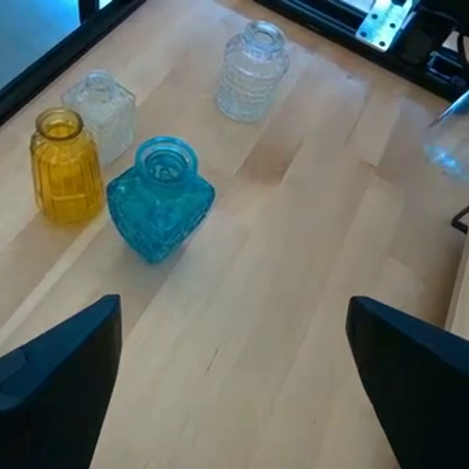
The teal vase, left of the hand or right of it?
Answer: left
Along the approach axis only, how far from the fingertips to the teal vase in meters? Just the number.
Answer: 0.221
